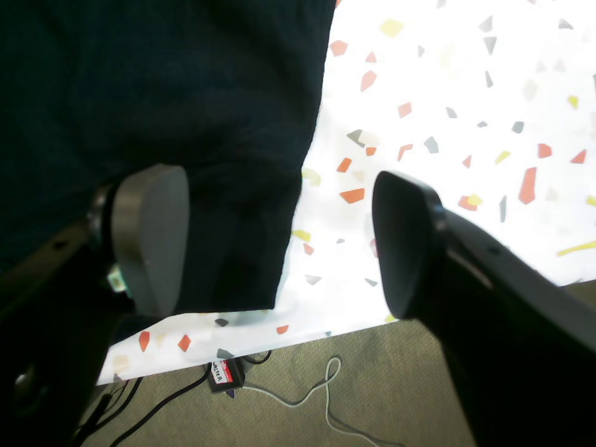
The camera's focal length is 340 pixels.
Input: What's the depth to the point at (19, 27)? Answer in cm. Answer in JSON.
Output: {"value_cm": 18}
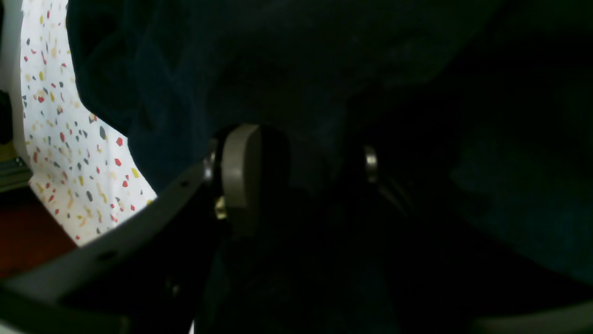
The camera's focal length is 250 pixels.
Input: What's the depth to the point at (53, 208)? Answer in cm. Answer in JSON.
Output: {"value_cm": 39}
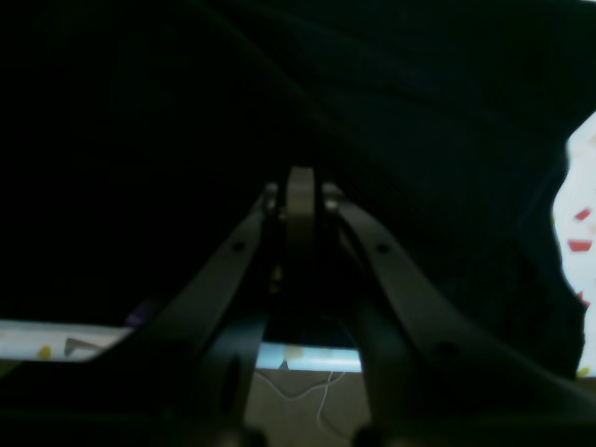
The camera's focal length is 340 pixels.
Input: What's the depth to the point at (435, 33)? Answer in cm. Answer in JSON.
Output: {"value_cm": 16}
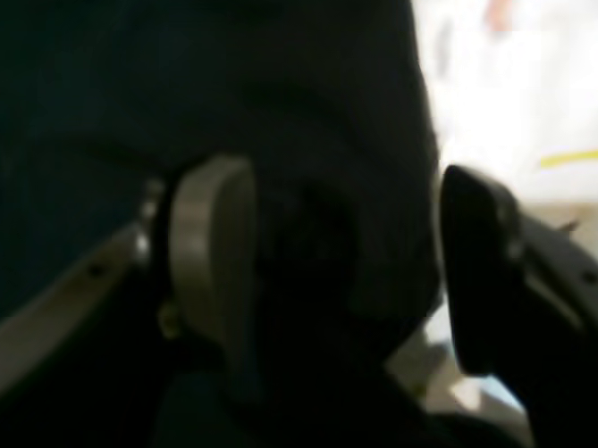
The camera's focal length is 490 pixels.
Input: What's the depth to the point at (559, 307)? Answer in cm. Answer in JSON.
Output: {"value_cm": 7}
